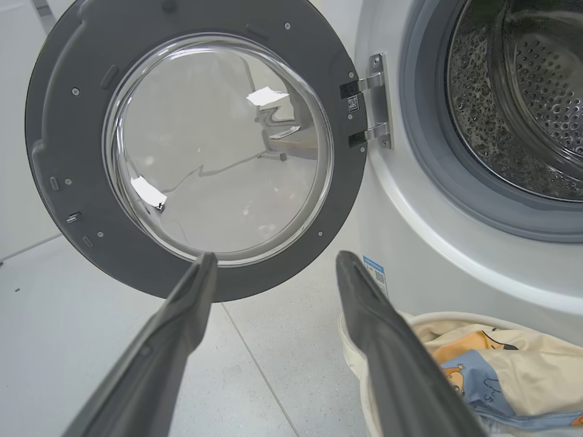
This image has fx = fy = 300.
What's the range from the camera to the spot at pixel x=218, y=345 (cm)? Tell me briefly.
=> Estimated at 76.3 centimeters.
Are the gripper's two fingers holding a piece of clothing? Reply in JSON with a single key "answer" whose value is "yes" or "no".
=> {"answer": "no"}
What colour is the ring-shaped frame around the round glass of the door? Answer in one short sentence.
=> The frame is dark grey.
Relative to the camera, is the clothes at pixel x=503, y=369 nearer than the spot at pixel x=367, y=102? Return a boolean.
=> true
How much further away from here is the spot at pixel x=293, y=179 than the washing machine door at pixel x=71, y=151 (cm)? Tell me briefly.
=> Just about 12.4 centimeters.
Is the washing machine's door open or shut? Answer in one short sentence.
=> The washing machine's door is open.
